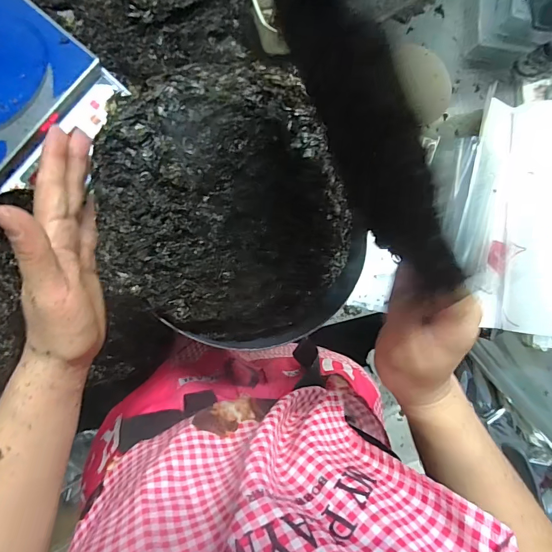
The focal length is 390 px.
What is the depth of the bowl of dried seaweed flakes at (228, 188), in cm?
33.6
